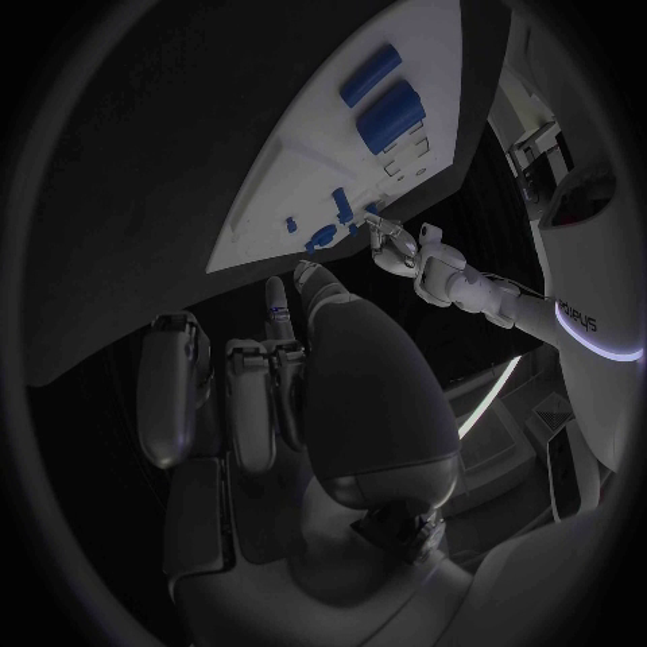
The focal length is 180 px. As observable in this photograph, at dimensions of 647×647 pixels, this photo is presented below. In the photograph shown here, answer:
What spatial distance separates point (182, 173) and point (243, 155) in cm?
5.6

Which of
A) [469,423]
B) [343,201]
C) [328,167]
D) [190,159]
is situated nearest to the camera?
[190,159]

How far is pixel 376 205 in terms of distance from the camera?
0.364 metres

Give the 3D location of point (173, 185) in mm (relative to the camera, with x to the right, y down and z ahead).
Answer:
(-127, -95, 109)

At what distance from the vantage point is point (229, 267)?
0.316 meters

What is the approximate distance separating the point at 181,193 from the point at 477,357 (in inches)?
63.32

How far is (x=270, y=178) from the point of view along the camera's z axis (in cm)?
14.6

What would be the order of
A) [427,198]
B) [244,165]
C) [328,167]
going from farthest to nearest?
[427,198] > [328,167] > [244,165]

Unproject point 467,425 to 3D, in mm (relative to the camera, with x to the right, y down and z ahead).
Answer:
(1388, 778, 1264)

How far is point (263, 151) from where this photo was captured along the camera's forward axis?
130mm

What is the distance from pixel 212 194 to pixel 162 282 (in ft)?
0.510

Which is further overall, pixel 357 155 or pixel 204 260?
pixel 204 260

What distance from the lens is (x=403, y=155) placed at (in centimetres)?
18.6

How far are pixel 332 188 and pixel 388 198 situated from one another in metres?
0.226

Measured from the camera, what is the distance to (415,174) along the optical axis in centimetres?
27.5

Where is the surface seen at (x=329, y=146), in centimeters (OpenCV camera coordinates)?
(1.0, -14.9, 15.7)

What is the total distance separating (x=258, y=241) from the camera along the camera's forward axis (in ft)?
0.919

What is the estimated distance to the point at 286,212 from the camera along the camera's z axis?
0.217 m

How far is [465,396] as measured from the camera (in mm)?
2033

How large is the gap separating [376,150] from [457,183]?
1.914 ft

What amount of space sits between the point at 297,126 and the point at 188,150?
9.1 cm

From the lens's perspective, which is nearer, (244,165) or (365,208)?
(244,165)

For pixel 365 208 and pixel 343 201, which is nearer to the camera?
pixel 343 201
